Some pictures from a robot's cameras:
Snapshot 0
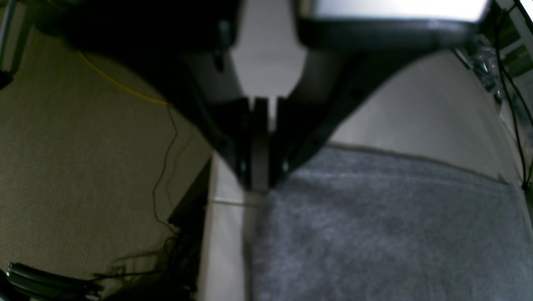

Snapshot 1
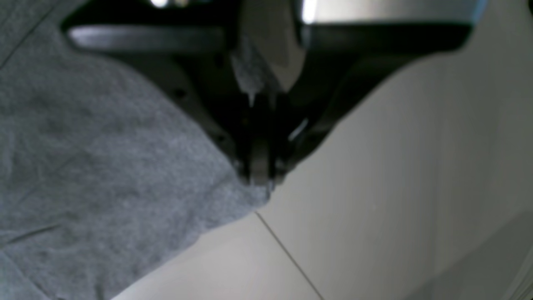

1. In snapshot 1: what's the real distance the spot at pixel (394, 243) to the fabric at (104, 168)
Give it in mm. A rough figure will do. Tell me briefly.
Close to 307 mm.
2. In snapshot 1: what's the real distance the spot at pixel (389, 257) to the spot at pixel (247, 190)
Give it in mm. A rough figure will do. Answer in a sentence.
It's about 175 mm.
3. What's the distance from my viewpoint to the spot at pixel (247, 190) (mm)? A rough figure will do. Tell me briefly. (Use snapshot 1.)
About 222 mm.
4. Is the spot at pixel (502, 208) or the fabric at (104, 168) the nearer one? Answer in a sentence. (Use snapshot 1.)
The fabric at (104, 168) is nearer.
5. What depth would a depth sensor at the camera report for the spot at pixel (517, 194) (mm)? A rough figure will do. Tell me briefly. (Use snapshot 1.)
247 mm from the camera.
